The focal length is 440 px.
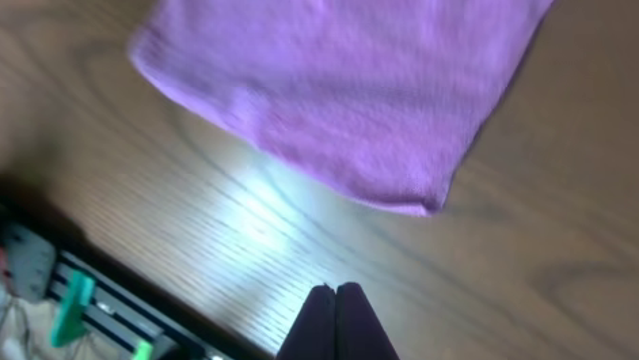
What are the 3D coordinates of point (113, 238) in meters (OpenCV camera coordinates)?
(-0.198, 0.056, 0.432)

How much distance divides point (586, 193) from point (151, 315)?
368 millimetres

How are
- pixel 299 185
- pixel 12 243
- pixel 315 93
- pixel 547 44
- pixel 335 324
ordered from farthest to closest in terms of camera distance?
pixel 12 243 → pixel 299 185 → pixel 315 93 → pixel 547 44 → pixel 335 324

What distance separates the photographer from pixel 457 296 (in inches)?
13.12

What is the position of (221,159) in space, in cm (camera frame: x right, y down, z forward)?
(-8.4, -1.8, 38.2)

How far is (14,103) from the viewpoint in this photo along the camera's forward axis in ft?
1.48

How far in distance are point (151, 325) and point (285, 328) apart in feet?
0.41

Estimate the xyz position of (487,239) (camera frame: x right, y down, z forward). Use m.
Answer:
(0.123, 0.043, 0.321)

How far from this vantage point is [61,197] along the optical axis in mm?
446

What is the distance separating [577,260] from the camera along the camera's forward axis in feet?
0.99

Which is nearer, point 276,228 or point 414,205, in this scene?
point 414,205

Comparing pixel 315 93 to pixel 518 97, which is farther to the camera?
pixel 315 93

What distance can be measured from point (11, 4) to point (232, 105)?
0.27 metres

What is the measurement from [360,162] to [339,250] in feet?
0.24

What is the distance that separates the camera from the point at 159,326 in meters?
0.40

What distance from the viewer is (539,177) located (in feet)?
1.00

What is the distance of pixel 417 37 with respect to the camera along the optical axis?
1.036 ft

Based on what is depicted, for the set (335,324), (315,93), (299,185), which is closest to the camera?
(335,324)

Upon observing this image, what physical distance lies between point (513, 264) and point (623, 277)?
0.230 ft

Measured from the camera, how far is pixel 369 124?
13.00 inches

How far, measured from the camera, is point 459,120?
1.016 feet

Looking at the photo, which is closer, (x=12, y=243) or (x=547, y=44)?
(x=547, y=44)

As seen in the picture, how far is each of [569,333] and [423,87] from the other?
0.665 ft
